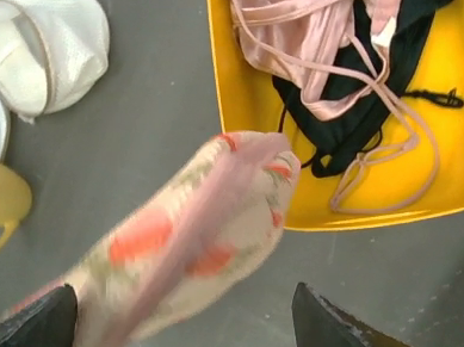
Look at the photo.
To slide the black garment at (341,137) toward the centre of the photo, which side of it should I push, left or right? Right.
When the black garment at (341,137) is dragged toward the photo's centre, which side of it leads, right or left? Left.
